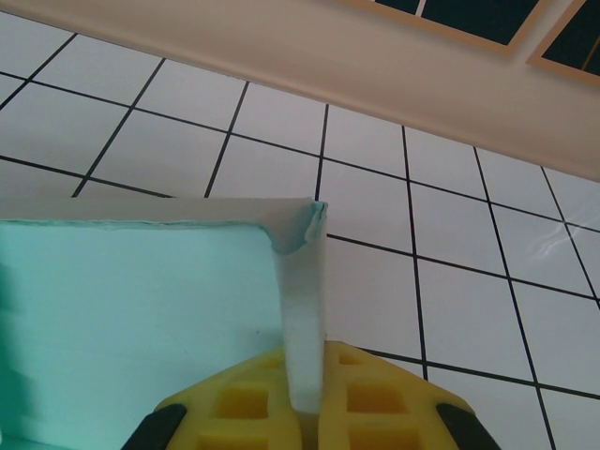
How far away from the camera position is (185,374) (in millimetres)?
122

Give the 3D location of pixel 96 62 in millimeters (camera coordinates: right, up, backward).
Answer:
(-221, 181, -398)

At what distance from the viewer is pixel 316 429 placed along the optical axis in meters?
0.064

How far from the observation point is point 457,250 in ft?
1.195

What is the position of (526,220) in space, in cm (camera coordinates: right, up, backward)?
(25.8, 0.9, -41.8)

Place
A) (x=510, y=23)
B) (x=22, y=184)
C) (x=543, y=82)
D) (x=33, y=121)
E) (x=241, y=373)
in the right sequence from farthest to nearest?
(x=543, y=82)
(x=510, y=23)
(x=33, y=121)
(x=22, y=184)
(x=241, y=373)

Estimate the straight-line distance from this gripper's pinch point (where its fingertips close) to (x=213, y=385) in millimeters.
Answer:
30

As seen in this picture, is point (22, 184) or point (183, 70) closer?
point (22, 184)

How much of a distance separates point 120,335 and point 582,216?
1.713ft

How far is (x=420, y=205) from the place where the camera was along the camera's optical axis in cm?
39.0

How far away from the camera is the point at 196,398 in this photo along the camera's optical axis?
0.066 meters

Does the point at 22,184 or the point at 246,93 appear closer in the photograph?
the point at 22,184

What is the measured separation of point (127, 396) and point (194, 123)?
304mm

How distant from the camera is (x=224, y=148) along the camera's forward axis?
1.213ft

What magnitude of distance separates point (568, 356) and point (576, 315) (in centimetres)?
5.1

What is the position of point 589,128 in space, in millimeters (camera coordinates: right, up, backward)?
(374, 129, -474)

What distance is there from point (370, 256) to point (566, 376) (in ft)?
0.631

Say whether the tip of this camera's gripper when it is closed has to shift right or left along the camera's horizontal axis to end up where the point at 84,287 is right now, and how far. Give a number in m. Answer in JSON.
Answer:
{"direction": "left", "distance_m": 0.073}

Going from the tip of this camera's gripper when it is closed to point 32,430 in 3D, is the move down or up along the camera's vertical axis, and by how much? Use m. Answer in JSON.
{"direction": "down", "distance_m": 0.046}

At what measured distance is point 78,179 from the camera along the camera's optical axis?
12.13 inches

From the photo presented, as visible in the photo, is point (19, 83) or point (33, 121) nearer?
point (33, 121)

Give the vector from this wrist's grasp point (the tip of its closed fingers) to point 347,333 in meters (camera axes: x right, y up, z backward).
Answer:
(0.035, -0.046, -0.194)

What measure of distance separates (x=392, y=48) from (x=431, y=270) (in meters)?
0.262

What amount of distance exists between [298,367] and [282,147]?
34.5cm

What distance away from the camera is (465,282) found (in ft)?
1.128

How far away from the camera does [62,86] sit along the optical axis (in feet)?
1.199

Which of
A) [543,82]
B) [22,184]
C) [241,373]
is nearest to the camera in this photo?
[241,373]
